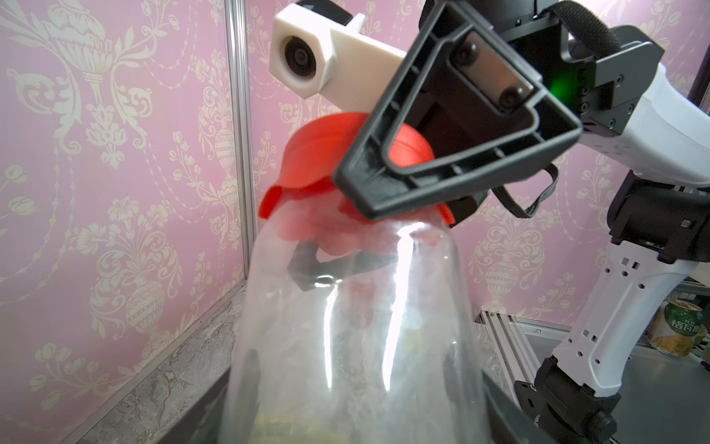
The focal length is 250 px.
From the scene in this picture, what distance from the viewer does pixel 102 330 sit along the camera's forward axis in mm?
438

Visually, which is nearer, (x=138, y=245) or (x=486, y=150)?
(x=486, y=150)

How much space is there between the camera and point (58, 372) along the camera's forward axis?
0.38m

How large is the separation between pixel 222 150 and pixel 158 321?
1.339 feet

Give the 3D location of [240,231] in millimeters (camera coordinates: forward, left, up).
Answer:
(783, 350, -39)

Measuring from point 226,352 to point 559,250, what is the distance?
82.8 centimetres

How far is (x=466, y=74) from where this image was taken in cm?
9.1

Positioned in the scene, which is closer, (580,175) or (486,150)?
(486,150)

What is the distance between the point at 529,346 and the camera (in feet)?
1.99

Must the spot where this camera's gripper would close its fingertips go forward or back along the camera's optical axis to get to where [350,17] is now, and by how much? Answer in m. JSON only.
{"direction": "forward", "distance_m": 0.043}

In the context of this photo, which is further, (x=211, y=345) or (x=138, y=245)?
(x=211, y=345)

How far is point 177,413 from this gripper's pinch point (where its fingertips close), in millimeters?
523

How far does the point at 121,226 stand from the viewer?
447 millimetres

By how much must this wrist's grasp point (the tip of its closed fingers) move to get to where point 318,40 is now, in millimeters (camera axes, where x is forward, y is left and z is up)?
(33, 18, 136)

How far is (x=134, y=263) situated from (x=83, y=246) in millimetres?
91

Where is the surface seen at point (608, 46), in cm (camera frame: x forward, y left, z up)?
(15.3, -15.8, 9.9)

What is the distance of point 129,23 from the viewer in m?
0.42

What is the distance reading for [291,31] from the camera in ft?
0.43

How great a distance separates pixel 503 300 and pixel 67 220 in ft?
3.08

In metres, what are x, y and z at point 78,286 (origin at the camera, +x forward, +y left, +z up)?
(0.397, 0.437, -0.103)

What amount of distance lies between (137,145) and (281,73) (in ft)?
1.55

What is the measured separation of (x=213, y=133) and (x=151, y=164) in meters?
0.18

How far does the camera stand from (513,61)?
85 mm

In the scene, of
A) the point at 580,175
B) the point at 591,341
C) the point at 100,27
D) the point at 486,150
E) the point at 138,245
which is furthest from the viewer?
the point at 580,175

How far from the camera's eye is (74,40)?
1.174ft

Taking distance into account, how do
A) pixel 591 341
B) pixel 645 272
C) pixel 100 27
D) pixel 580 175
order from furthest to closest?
1. pixel 580 175
2. pixel 100 27
3. pixel 591 341
4. pixel 645 272

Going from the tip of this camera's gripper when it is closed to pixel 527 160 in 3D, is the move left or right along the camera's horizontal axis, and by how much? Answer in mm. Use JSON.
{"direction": "right", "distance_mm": 52}
